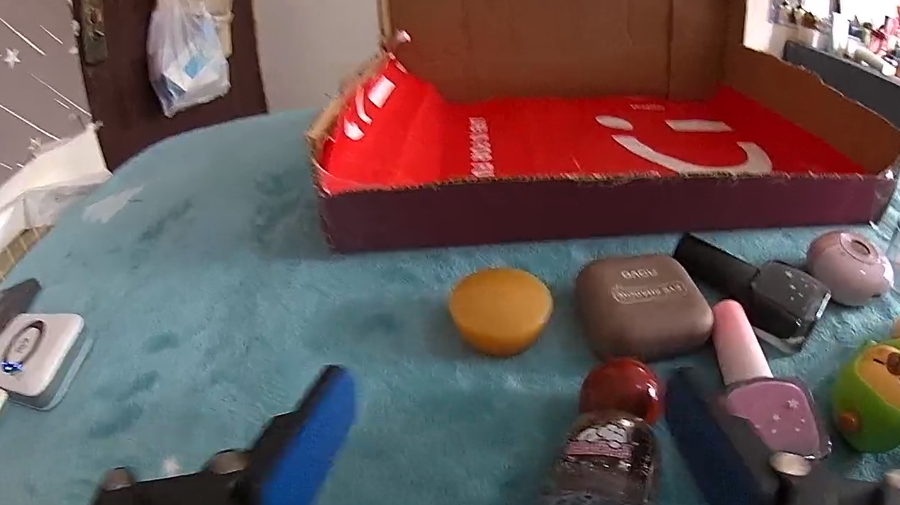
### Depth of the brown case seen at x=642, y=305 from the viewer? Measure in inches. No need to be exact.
It's roughly 6 in from the lens.

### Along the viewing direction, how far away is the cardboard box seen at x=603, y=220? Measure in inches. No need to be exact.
Depth: 8 in.

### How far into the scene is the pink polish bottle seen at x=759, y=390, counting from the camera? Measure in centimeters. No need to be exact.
I'd say 12 cm.

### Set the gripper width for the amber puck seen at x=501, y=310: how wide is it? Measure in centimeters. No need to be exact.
It's about 4 cm across.

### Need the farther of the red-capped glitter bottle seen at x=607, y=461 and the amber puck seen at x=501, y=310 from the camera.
The amber puck is farther.

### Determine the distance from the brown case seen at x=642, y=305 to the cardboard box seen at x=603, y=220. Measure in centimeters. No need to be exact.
Around 6 cm, point to point.

